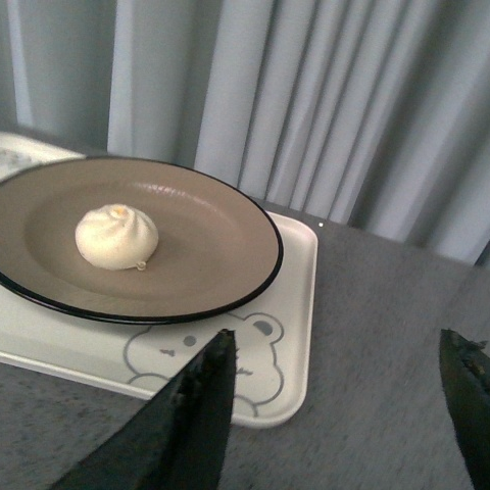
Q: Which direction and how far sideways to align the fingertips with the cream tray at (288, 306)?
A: left: 1.8 cm
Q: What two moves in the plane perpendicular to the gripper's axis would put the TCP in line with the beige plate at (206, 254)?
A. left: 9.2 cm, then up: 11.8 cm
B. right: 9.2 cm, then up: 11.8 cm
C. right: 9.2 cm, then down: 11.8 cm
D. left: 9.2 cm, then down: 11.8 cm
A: D
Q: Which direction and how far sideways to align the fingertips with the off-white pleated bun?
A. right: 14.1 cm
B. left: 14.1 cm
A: B
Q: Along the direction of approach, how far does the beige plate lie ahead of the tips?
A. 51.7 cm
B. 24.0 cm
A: B
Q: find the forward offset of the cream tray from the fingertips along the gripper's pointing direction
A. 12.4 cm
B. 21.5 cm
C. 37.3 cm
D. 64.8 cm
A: B
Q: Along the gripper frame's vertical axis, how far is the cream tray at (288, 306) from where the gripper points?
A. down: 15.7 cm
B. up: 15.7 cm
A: A
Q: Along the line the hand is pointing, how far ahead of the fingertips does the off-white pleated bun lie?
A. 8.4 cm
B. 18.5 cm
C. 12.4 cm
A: B
